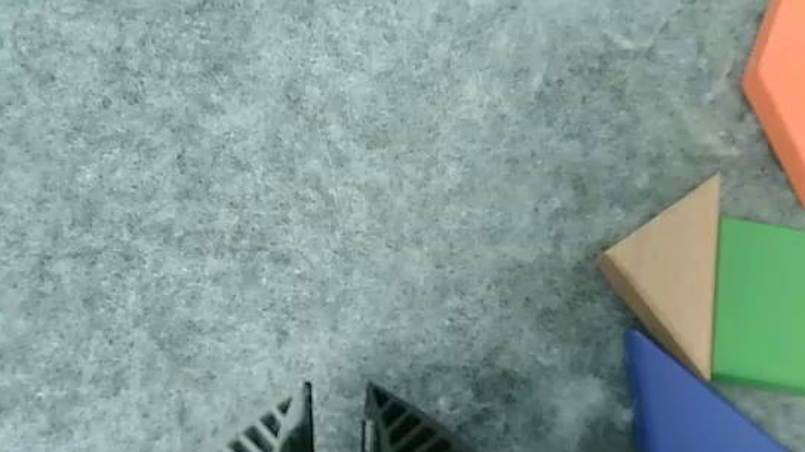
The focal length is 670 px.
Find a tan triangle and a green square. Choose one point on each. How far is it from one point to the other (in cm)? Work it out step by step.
Tan triangle: at (660, 267), depth ≈ 14.6 cm
Green square: at (789, 292), depth ≈ 14.4 cm
Offset across the image ≈ 2.7 cm
Depth offset = 14.6 − 14.4 = 0.2 cm
Total distance = √(offset across the image² + depth offset²) = √(2.7² + 0.2²) = 2.7 cm
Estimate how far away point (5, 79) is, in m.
0.171
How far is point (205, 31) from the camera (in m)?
0.172
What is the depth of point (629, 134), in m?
0.163
